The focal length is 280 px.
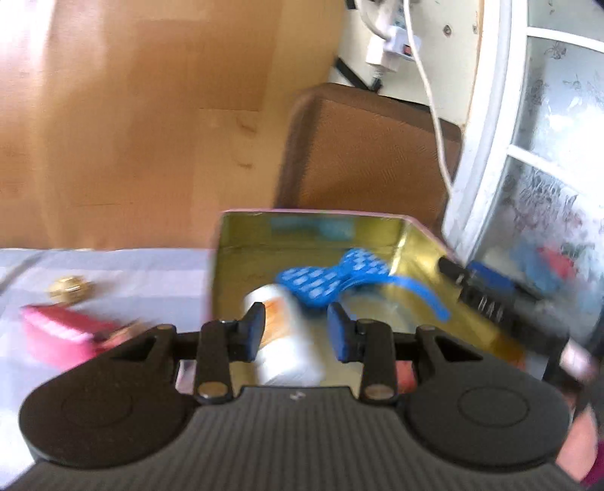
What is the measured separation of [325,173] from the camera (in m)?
0.409

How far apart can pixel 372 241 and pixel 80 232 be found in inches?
18.83

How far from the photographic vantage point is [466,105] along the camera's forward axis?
43.4 cm

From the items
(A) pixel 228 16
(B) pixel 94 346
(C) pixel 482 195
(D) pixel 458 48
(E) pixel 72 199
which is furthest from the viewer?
(C) pixel 482 195

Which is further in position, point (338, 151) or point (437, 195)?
point (437, 195)

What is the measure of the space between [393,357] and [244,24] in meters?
0.373

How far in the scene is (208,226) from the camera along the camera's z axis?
1.376 ft

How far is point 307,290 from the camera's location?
12.90 inches

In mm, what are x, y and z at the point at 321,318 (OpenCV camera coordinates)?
(30, 84, 307)

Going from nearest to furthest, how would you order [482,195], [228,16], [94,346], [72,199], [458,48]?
[94,346], [228,16], [72,199], [458,48], [482,195]

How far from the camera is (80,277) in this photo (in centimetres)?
26.5

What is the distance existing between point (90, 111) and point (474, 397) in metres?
0.428

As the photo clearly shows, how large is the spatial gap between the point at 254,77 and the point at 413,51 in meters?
0.208

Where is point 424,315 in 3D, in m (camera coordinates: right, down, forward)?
(0.165, 0.091, 0.323)

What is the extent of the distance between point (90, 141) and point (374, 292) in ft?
1.430

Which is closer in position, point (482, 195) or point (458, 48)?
point (458, 48)

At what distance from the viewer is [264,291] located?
258 mm

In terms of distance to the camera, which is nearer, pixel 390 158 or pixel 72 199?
pixel 72 199

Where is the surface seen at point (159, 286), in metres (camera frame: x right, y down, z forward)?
(-0.166, 0.053, 0.313)

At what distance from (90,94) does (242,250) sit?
1.032 ft

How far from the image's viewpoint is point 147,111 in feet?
0.959

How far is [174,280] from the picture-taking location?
32.9 cm

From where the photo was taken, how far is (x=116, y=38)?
22.1cm
